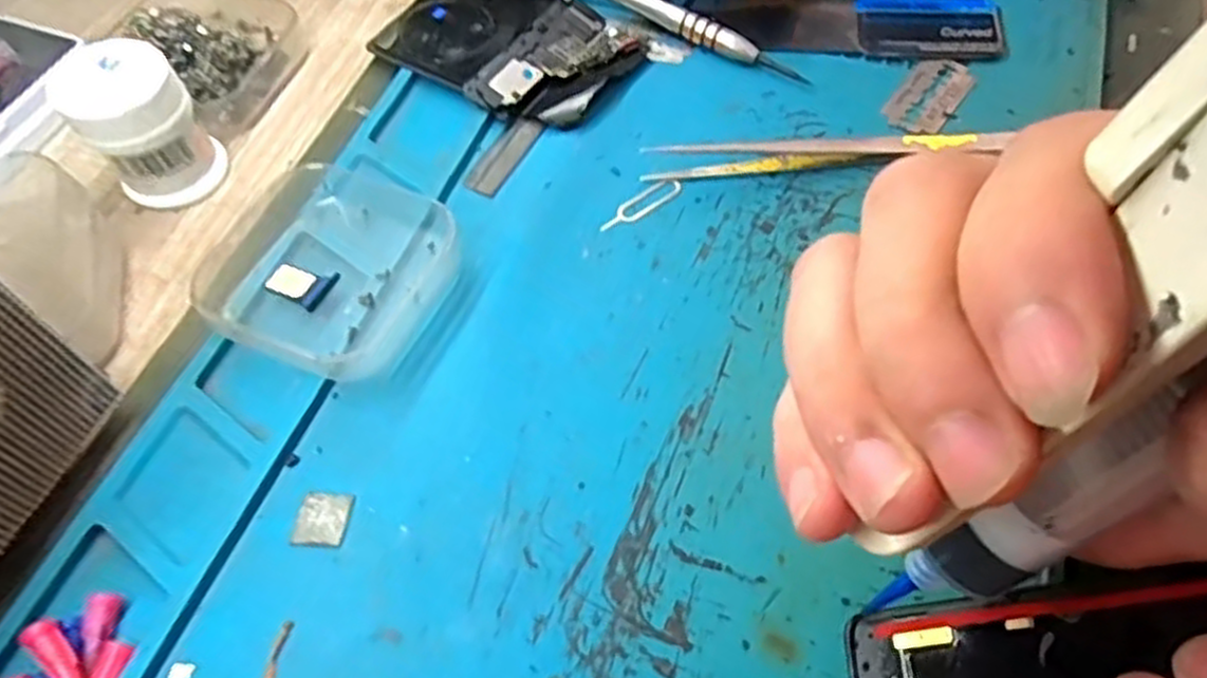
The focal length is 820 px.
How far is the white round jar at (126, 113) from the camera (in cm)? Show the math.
Endpoints: (78, 46), (206, 197)
Physical size: about 6.4 cm
Size in the image = sqrt((206 - 78)^2 + (197 - 46)^2) = 198 px
Distance from the camera = focal length * physical size / size in the image = 820 * 6.4 / 198 = 26.5 cm
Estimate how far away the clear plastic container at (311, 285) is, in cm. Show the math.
Endpoints: (236, 224), (433, 313)
Physical size: about 6.6 cm
Size in the image = sqrt((433 - 236)^2 + (313 - 224)^2) = 216 px
Distance from the camera = focal length * physical size / size in the image = 820 * 6.6 / 216 = 25.1 cm
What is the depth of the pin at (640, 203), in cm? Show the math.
Endpoints: (600, 231), (679, 181)
Physical size: about 3.1 cm
Size in the image = sqrt((679 - 600)^2 + (231 - 181)^2) = 93 px
Distance from the camera = focal length * physical size / size in the image = 820 * 3.1 / 93 = 27.3 cm
